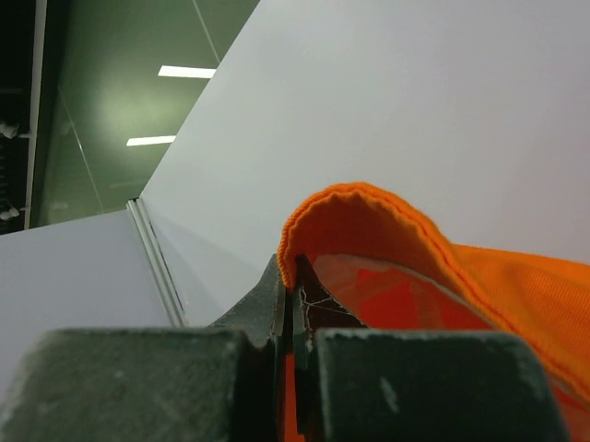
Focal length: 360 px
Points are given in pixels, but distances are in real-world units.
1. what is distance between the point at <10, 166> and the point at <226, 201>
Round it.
256 centimeters
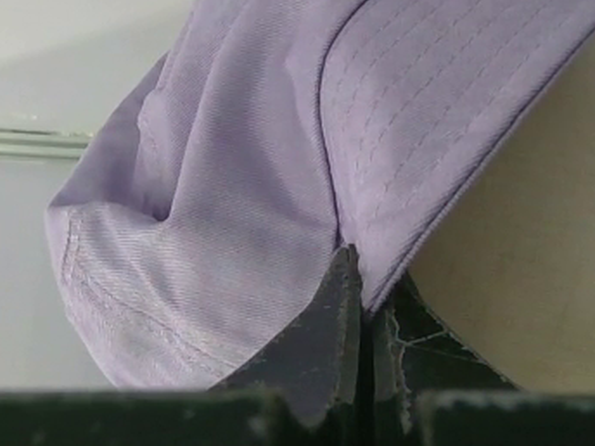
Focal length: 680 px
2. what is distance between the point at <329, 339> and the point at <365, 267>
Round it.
3 centimeters
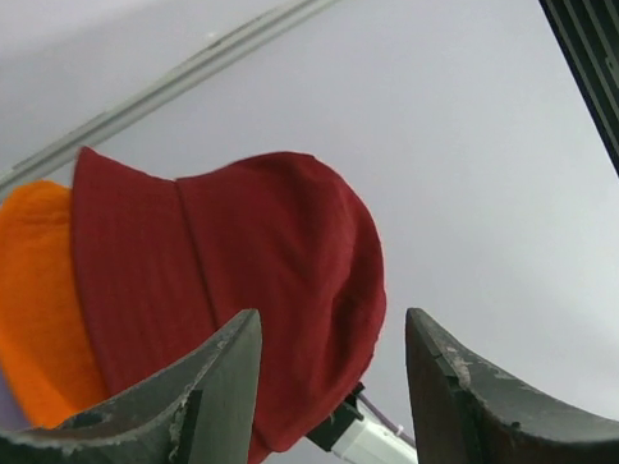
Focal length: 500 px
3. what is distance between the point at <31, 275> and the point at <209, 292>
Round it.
8 centimeters
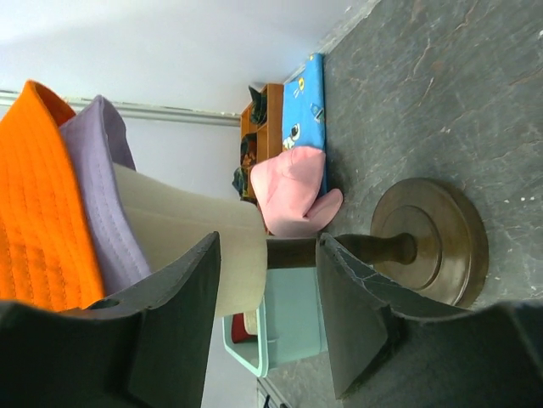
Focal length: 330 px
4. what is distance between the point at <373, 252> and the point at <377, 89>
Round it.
25 centimeters
